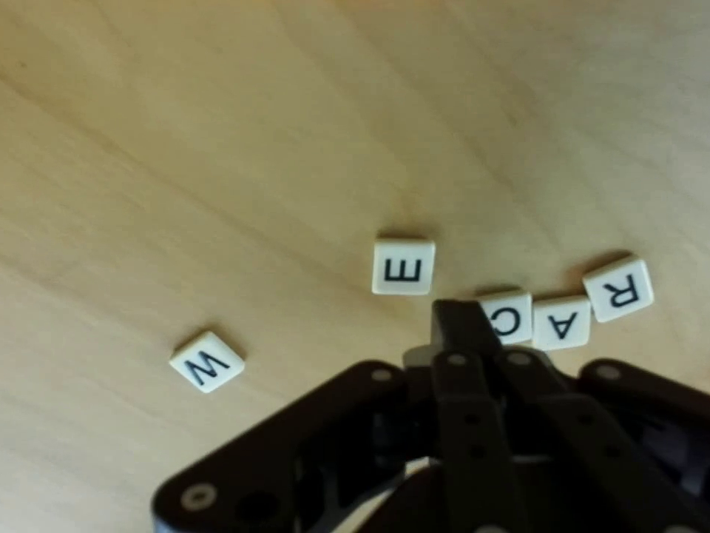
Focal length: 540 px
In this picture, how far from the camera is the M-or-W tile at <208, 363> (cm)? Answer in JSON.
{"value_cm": 18}
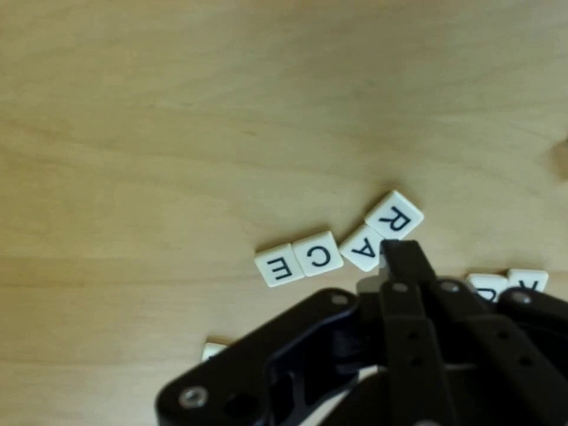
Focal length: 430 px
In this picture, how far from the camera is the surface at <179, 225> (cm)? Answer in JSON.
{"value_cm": 19}
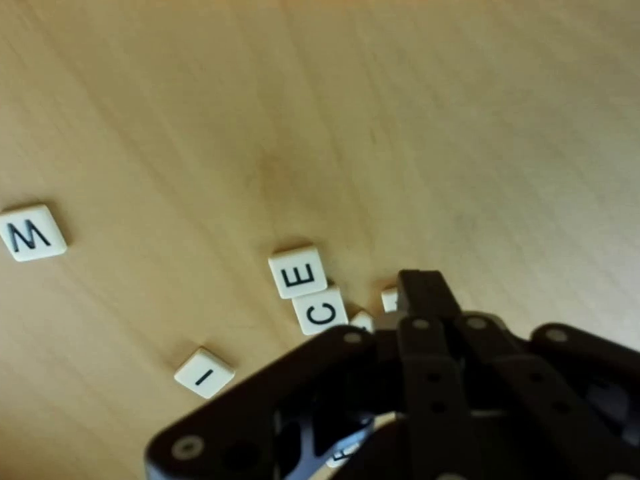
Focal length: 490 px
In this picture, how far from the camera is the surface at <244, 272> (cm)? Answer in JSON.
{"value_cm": 19}
